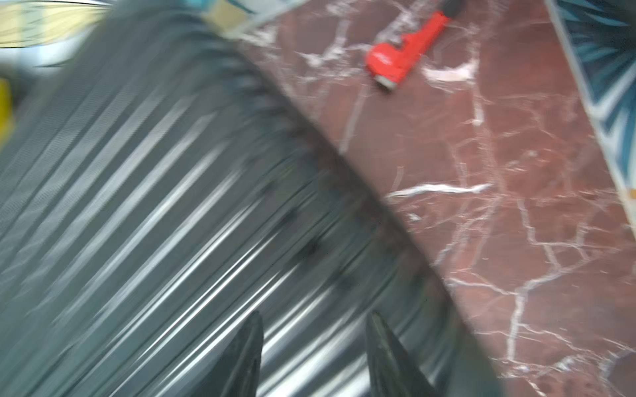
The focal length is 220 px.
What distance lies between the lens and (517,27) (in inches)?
11.68

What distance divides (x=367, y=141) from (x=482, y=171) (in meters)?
0.157

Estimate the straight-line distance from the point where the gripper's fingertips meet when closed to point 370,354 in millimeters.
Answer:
25

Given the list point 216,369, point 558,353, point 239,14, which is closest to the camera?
point 216,369

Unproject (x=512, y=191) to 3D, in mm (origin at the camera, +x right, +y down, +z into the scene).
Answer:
(260, -6, 290)

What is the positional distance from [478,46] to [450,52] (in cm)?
3.6

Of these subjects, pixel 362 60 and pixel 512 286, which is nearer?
pixel 512 286

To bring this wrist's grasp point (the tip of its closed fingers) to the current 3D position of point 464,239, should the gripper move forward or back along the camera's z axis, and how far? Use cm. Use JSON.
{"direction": "forward", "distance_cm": 20.6}

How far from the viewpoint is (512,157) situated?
29.2 cm

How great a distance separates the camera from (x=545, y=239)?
0.279m

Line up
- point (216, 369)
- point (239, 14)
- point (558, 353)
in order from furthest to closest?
point (239, 14) > point (558, 353) > point (216, 369)

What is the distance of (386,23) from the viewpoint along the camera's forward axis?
1.113 feet

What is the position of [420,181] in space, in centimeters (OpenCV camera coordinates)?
(15.4, -2.0, 31.8)

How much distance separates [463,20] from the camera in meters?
0.312

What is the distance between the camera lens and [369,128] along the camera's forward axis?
0.339 m

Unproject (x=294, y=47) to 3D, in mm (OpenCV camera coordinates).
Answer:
(-30, -233, 375)

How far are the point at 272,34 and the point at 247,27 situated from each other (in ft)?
0.183

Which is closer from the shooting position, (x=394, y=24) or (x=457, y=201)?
(x=457, y=201)

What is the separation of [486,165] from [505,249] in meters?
0.105

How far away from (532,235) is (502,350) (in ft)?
0.470

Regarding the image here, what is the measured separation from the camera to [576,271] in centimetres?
27.0

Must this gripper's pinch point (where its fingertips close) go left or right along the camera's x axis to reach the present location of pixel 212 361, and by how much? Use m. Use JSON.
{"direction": "left", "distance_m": 0.079}

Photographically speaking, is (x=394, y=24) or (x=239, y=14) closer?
(x=394, y=24)

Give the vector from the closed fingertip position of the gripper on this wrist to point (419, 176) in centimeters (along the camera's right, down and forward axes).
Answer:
(15.2, -7.6, 22.4)

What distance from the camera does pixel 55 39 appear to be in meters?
0.369

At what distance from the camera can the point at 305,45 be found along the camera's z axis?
1.216 ft

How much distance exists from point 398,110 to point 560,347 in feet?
1.125
